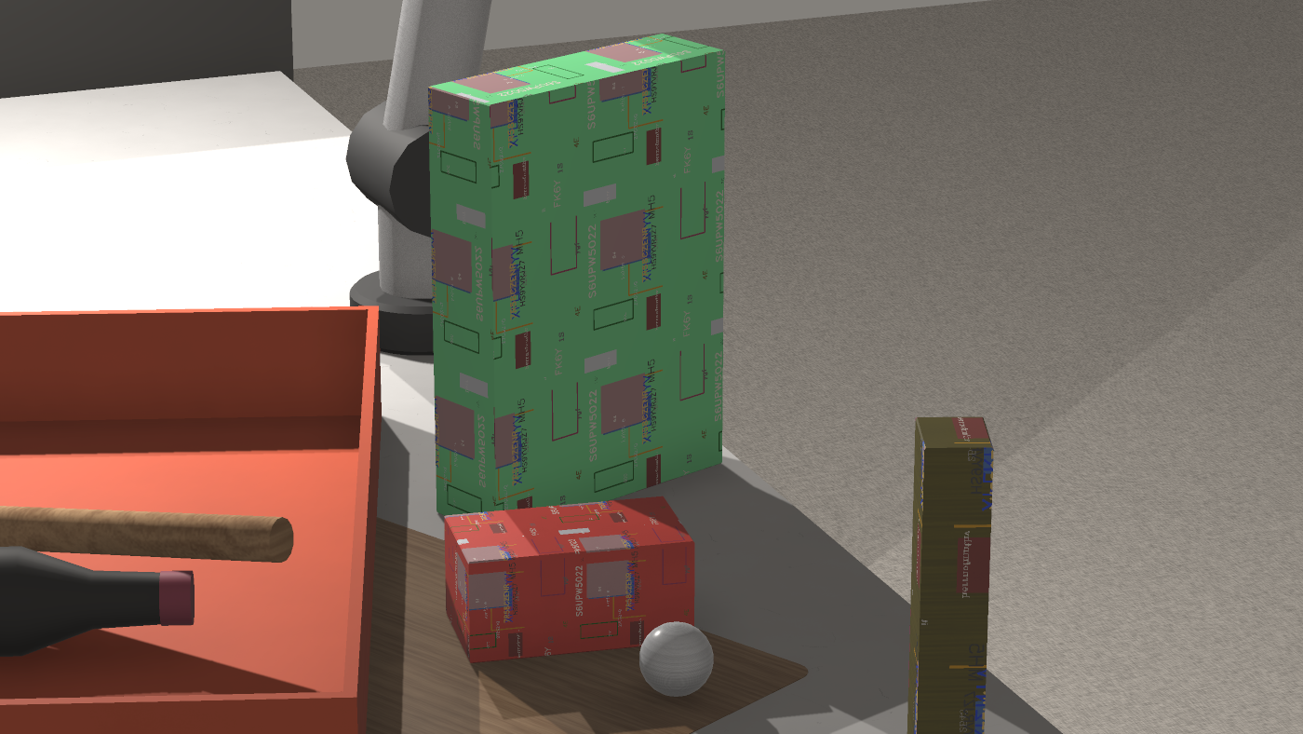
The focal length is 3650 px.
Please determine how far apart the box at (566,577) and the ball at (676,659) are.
0.09 m
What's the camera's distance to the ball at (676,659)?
1.93 m
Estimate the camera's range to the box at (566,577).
1.99 m
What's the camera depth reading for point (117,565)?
2.12 m
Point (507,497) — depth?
2.17 m
